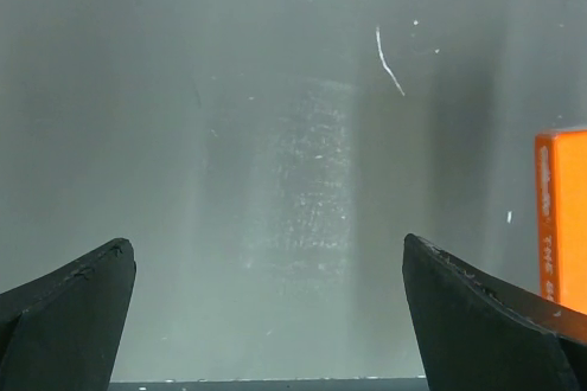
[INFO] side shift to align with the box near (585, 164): 123 mm right.
